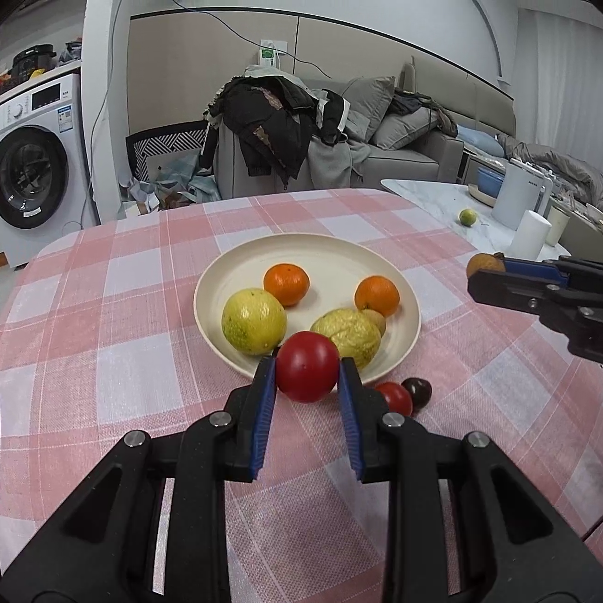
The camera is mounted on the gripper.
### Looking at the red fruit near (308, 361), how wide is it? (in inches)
Looks like 1.0in.

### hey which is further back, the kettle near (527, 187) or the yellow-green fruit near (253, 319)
The kettle sits farther back.

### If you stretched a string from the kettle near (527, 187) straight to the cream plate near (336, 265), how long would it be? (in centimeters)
My estimate is 81.1cm.

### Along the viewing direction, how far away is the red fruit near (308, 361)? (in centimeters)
Roughly 11.2cm.

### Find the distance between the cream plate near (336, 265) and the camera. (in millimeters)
It's about 309mm away.

